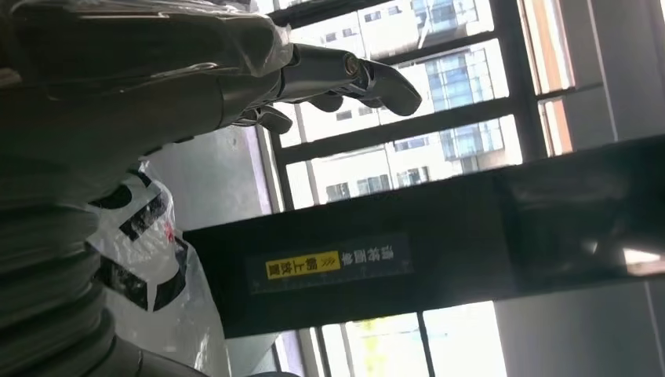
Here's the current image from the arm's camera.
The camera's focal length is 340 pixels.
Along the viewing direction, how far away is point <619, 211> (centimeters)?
It's roughly 34.2 cm from the lens.
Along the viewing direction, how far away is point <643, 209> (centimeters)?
It's roughly 33.9 cm from the lens.
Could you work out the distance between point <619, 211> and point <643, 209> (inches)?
approx 0.9 in
